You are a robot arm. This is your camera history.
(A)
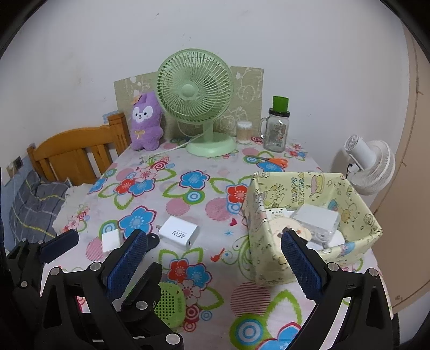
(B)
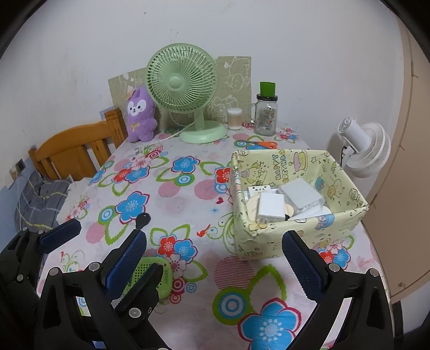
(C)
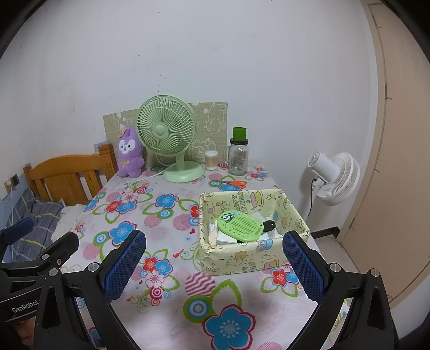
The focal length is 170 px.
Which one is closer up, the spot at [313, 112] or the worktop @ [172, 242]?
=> the worktop @ [172, 242]
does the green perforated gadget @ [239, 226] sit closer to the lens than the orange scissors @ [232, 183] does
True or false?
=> true
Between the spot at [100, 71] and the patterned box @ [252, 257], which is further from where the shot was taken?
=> the spot at [100, 71]
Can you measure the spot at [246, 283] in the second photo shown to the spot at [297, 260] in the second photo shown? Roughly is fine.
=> about 0.15 m
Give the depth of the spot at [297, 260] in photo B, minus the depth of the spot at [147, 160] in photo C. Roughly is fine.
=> -0.67 m
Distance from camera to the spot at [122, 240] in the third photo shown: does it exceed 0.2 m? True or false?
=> true
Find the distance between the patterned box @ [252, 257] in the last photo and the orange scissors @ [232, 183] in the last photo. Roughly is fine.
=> about 0.37 m
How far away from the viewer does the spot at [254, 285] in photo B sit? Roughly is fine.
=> about 0.20 m
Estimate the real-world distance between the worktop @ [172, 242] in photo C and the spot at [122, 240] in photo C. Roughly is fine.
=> about 0.13 m
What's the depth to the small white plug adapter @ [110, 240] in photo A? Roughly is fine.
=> about 0.24 m
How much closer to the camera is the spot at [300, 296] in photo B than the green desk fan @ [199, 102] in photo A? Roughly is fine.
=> 0.21 m
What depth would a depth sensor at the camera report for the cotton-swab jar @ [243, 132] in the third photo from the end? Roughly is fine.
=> about 0.56 m
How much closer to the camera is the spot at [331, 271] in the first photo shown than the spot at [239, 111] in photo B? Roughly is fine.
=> 0.50 m
